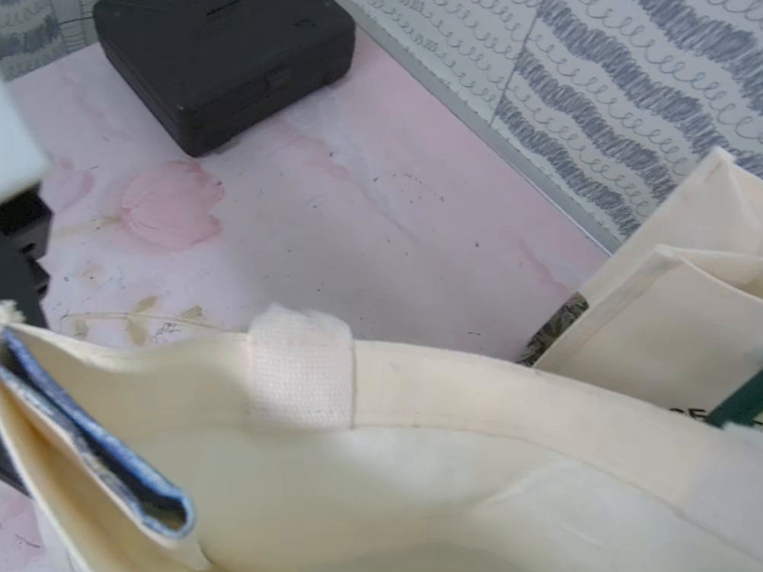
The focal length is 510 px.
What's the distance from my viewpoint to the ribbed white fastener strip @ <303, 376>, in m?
about 0.175 meters
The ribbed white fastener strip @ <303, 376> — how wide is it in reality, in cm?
about 3.6 centimeters
